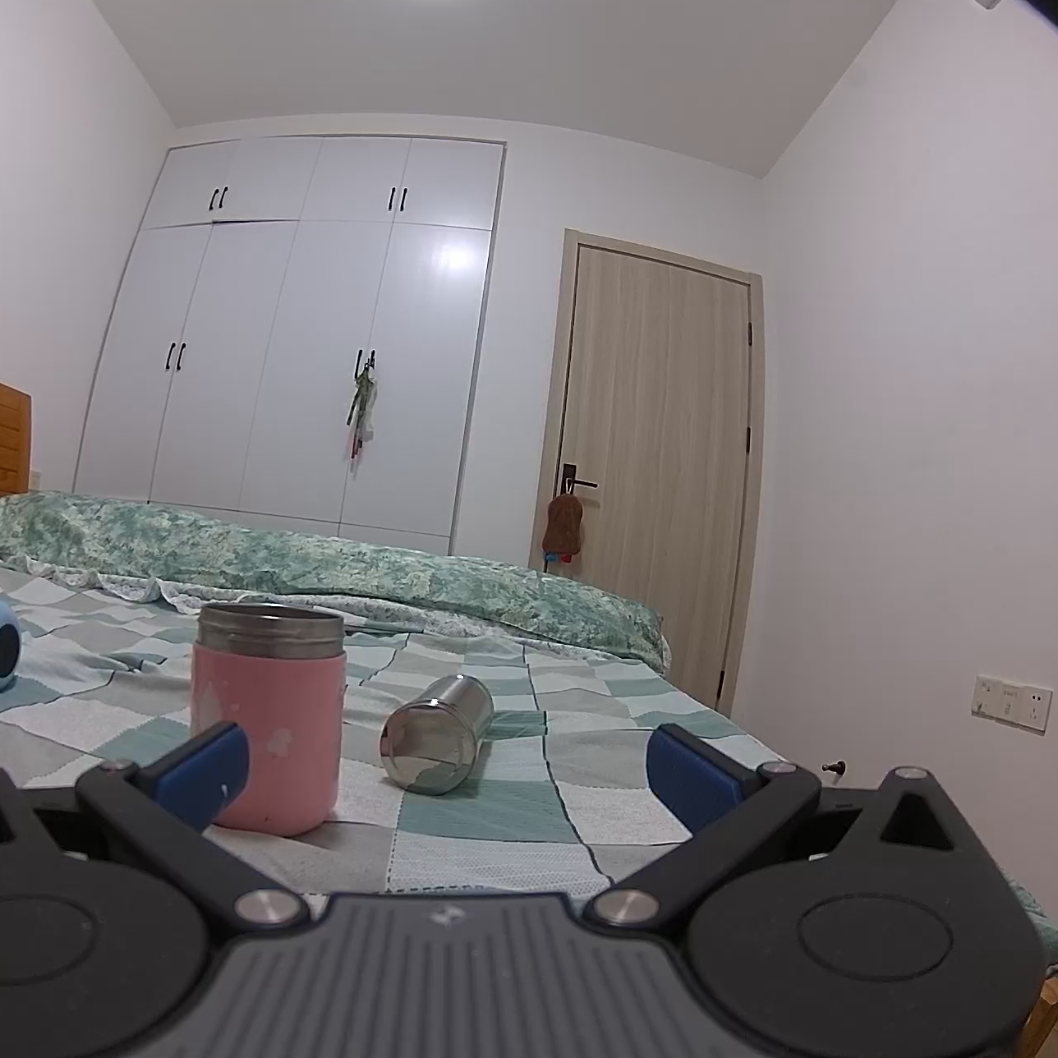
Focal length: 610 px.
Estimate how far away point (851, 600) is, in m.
1.648
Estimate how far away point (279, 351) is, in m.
2.355
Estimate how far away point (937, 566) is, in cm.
124.4
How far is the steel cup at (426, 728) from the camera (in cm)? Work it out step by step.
Actual size: about 6.2 cm
Opposite edges: (391, 714), (479, 749)
Size in the image = sqrt((479 - 391)^2 + (749 - 714)^2) = 95 px
Depth = focal length * actual size / size in the image = 610 * 6.2 / 95 = 39.8 cm
